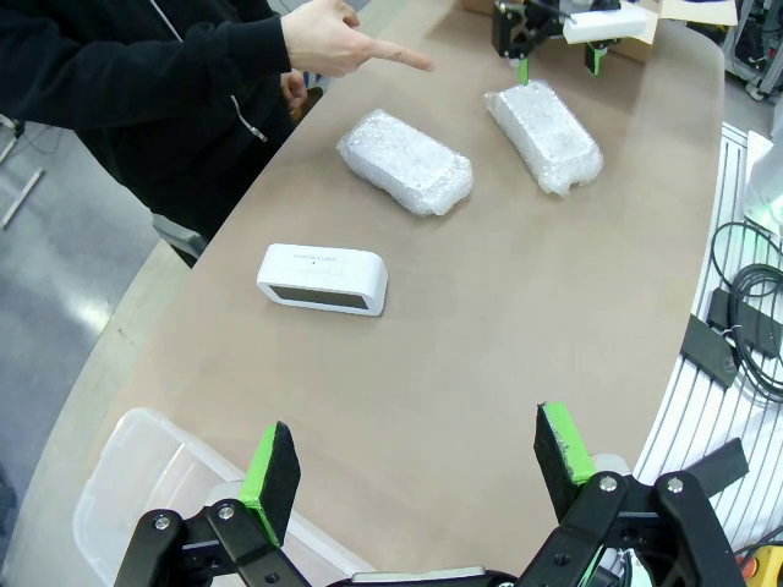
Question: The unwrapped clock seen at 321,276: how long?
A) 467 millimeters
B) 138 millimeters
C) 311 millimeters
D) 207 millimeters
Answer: B)

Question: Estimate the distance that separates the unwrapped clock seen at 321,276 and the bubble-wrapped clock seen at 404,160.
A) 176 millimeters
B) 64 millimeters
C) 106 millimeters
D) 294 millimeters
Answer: A)

